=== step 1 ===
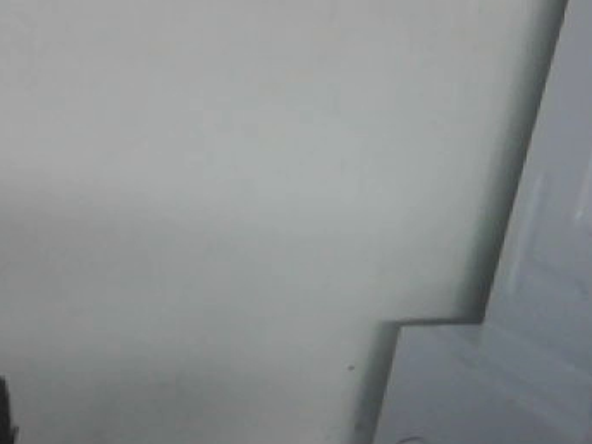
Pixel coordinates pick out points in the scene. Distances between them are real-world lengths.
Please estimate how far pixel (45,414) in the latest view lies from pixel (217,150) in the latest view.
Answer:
about 9.3 cm
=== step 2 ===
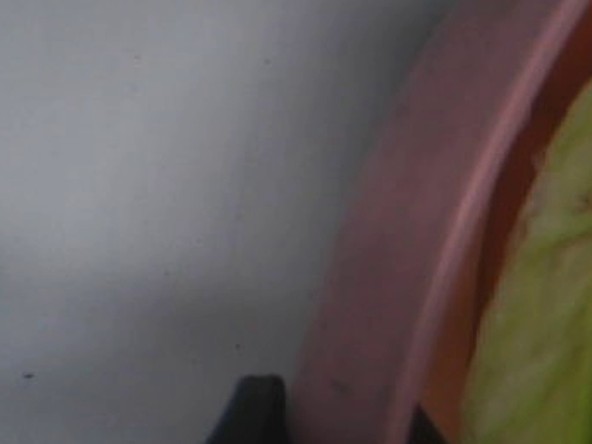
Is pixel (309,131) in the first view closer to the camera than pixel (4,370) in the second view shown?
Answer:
nope
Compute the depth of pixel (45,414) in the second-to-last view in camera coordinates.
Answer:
about 25.7 cm
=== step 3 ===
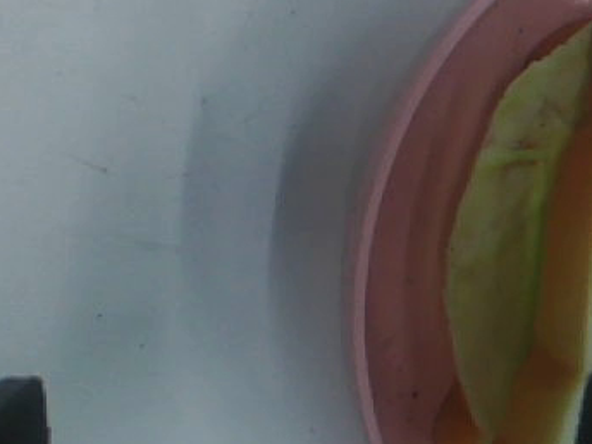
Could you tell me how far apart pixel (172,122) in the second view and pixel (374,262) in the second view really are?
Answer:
about 10.5 cm
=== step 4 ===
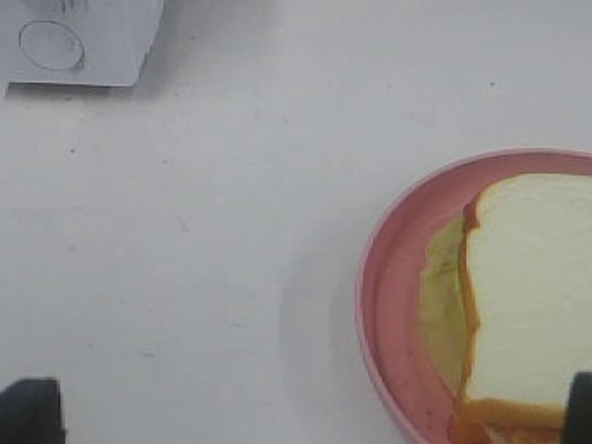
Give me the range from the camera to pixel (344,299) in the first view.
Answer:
about 29.6 cm
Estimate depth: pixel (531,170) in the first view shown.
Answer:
about 25.8 cm
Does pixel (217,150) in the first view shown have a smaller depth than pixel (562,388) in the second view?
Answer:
nope
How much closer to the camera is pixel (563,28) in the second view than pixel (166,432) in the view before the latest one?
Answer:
13.5 cm
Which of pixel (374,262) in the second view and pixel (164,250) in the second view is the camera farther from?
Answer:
pixel (164,250) in the second view
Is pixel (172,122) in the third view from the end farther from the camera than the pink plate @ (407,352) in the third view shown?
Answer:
nope
